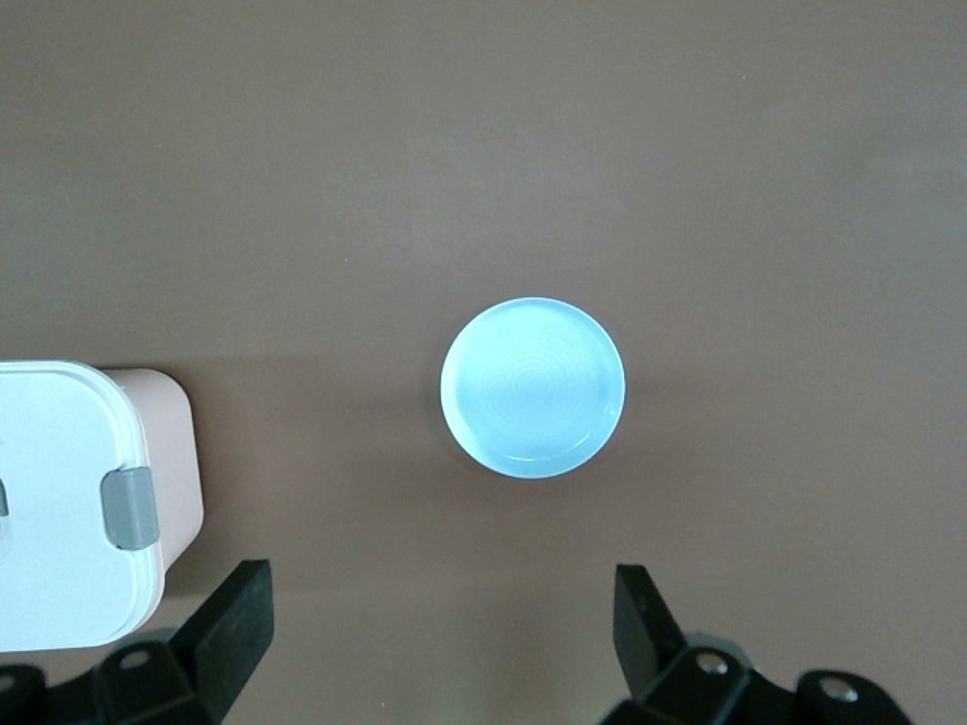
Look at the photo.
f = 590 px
true width of the blue plate - 18.7cm
the white lidded box vs the blue plate closest - The white lidded box
